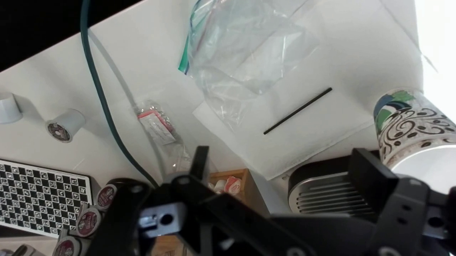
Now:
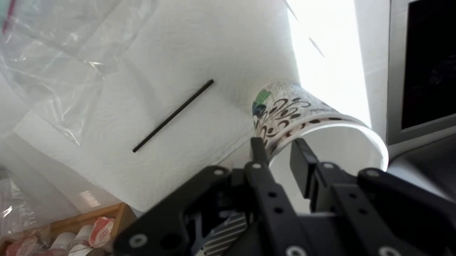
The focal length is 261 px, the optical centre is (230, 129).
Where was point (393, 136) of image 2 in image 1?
out of view
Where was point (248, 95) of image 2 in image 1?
[360, 99]
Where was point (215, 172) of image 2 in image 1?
on the gripper
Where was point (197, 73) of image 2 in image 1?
[319, 82]
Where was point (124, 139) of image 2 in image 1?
[258, 125]
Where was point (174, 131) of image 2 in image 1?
[294, 122]
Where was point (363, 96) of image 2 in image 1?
out of view
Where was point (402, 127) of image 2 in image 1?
out of view
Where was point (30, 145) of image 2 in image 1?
[198, 124]
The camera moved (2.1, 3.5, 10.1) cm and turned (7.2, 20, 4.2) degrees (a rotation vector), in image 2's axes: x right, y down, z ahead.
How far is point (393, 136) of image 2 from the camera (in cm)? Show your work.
Match in image 1: out of view, so can't triangulate
Estimated depth ~ 32.8 cm
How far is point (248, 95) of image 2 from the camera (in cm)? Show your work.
Match in image 1: (360, 99)
Lens distortion: small
Without the rotation = (360, 99) rotated by (-7.2, -20, -4.2) degrees = (258, 128)
Shift in y = 128 - 95 = 33 px
Pixels from centre = 128 - 129 = -1 px
Depth = (focal length * move down - pixels from centre * move ahead) / shift = (261 * 3.5 - (-1) * 10.1) / 33 = (913.5 - (-10.1)) / 33 = 923.6 / 33 = 28.0 cm
